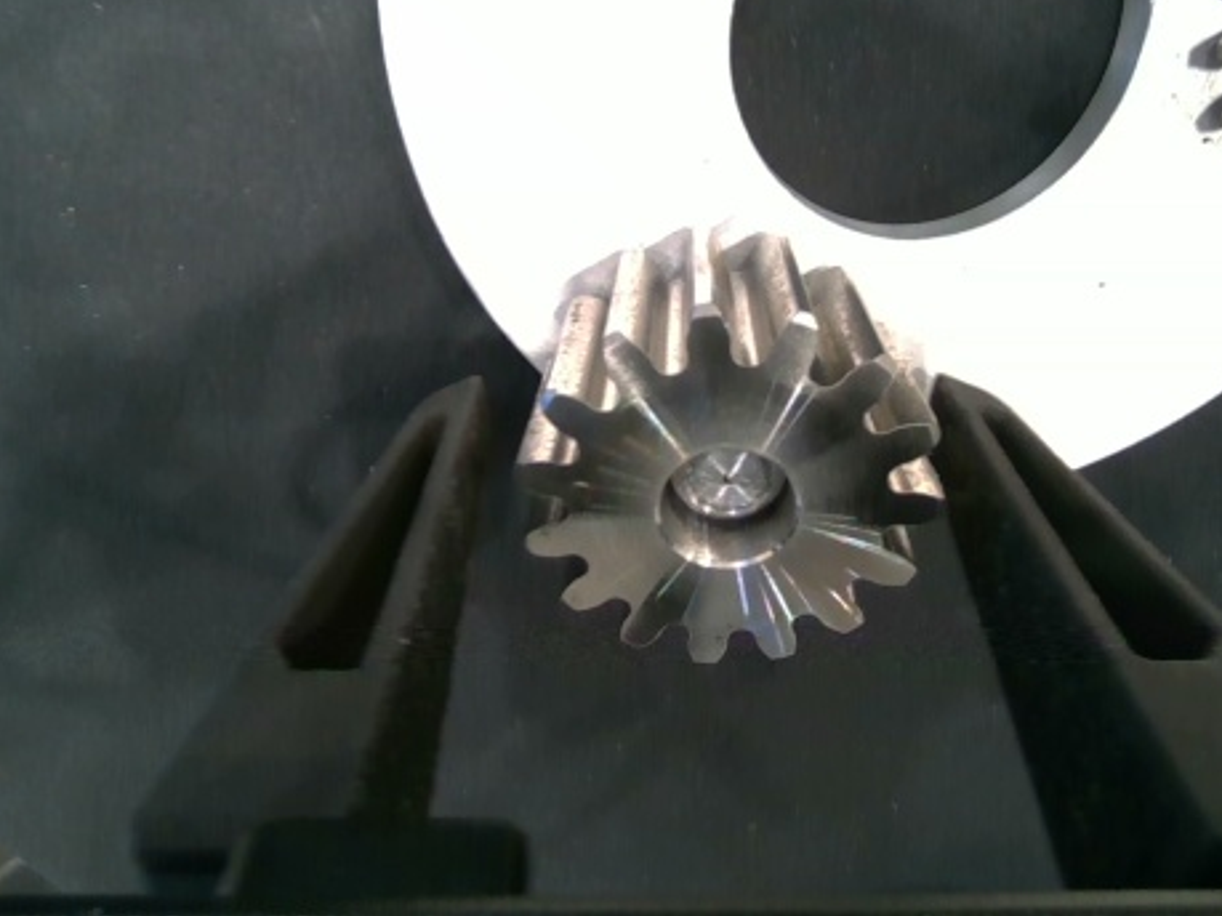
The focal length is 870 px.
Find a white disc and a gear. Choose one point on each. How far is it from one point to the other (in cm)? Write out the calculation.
White disc: pixel (1114, 286), depth ≈ 12.0 cm
Gear: pixel (730, 430), depth ≈ 10.0 cm
Gap in the image plane ≈ 6.0 cm
Depth gap = 12.0 − 10.0 = 2.0 cm
Distance = √(gap in the image plane² + depth gap²) = √(6.0² + 2.0²) = 6.3 cm
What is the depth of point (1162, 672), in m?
0.07
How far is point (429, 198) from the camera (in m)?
0.12
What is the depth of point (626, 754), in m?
0.18
